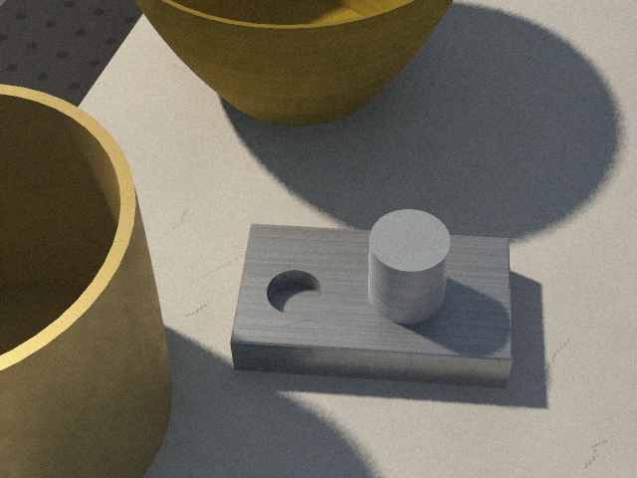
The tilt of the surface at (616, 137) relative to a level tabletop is 0 deg.
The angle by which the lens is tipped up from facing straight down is 40 deg.
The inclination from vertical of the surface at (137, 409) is 2 deg.
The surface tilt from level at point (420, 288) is 90 deg.
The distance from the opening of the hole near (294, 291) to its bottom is 0.2 inches.
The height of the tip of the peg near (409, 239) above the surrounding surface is 0.9 inches.
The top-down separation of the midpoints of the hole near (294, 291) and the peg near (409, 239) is 1.2 inches.
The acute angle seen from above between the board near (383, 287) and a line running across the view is 5 deg.
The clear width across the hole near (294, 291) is 0.6 inches.
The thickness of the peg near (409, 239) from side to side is 0.8 inches.
